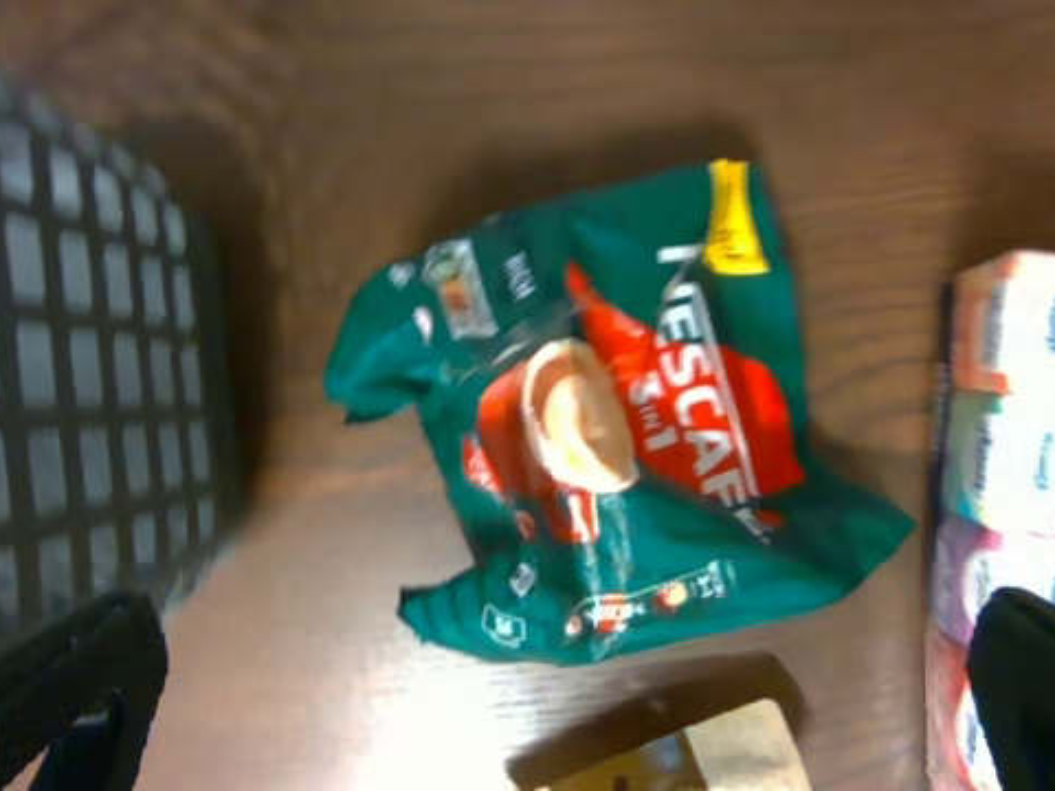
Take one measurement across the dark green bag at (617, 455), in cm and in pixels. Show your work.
Actual size ≈ 17.7 cm
Edge pixels: (535, 204), (679, 640)
Apparent size = √((679 − 535)² + (640 − 204)²) = 459 px
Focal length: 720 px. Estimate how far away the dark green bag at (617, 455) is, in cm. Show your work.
Depth = focal length × actual size / apparent size = 720 × 17.7 / 459 = 27.8 cm
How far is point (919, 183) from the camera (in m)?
0.335
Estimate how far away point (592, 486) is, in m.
0.250
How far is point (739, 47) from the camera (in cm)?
34.5
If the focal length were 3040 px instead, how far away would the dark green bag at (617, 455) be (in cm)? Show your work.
Depth = focal length × actual size / apparent size = 3040 × 17.7 / 459 = 117.2 cm
